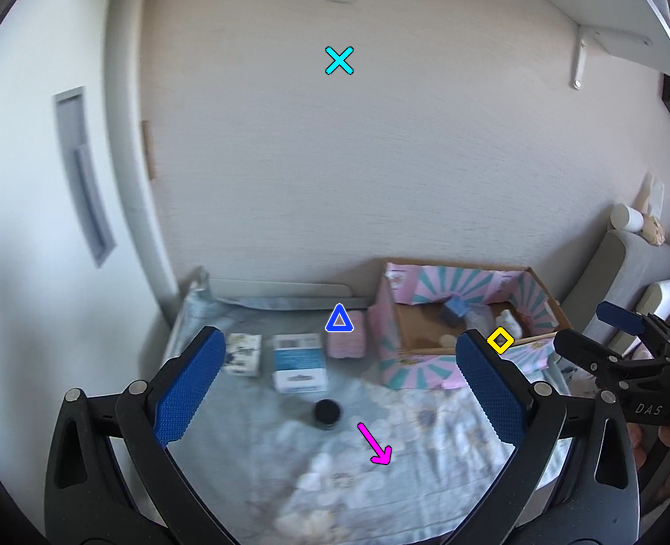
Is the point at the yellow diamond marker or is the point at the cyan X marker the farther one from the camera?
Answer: the point at the yellow diamond marker
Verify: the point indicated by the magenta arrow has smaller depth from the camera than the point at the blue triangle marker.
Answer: yes
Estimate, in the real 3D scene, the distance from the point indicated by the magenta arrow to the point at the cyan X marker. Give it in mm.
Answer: about 496 mm
